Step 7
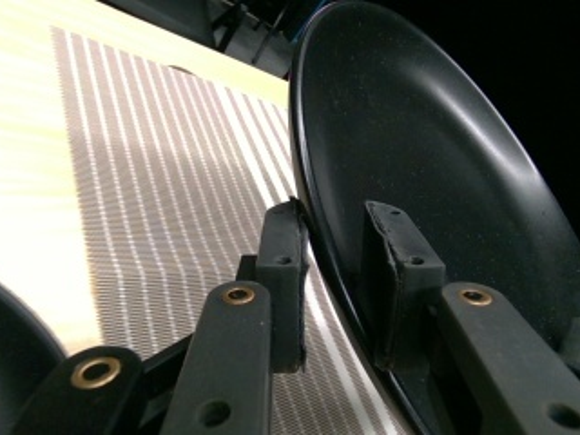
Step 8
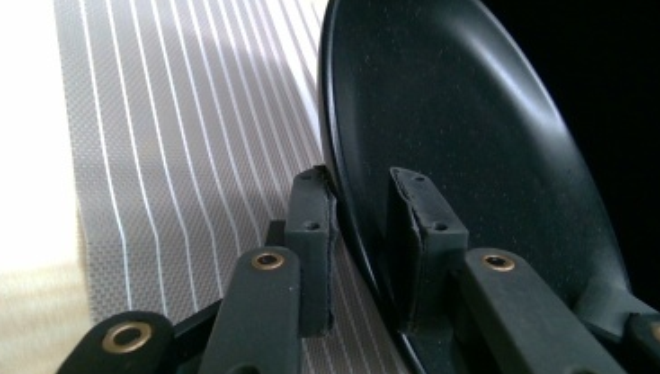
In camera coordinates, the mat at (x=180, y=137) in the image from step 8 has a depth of 0.196 m.
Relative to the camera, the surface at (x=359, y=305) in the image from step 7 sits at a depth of 0.092 m.
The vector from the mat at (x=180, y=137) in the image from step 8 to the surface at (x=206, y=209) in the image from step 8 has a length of 0.040 m.
